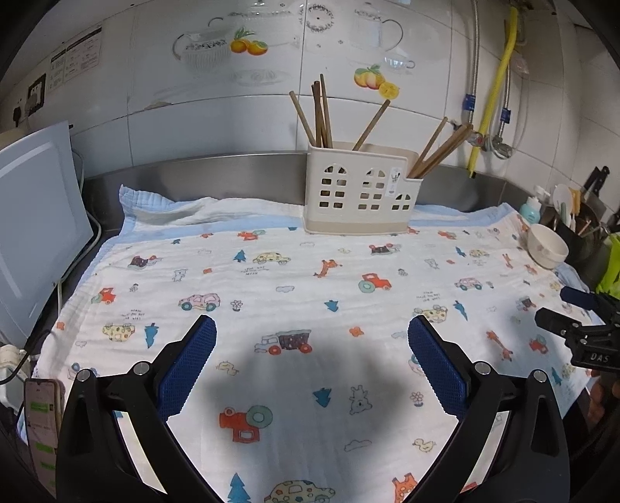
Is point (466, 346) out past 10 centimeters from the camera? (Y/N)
Y
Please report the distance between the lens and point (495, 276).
32.1 centimeters
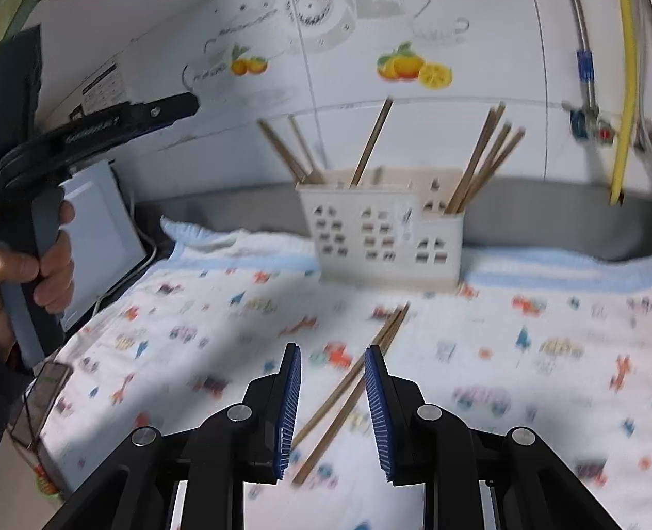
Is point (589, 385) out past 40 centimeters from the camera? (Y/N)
N
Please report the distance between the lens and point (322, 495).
20.0 centimeters
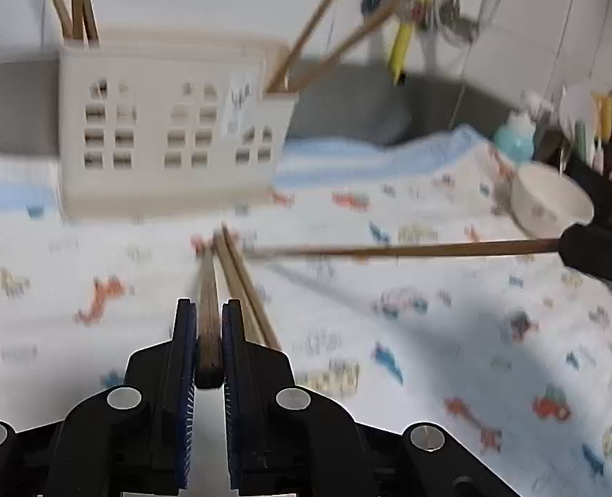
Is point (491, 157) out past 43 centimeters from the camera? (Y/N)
Y
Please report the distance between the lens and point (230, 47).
33.8 centimeters
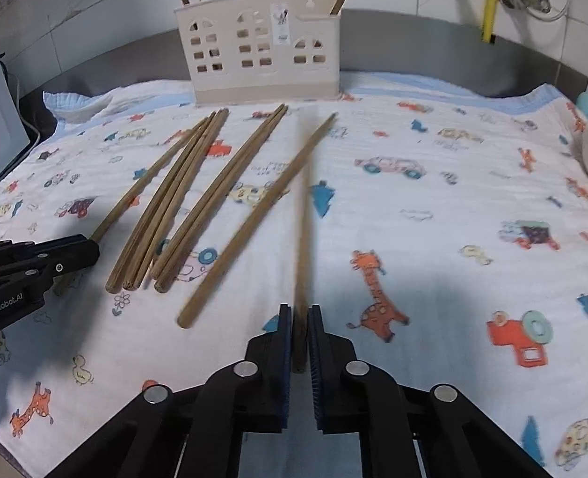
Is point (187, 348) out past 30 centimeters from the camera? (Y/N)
N
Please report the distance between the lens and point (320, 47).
26.9 centimeters
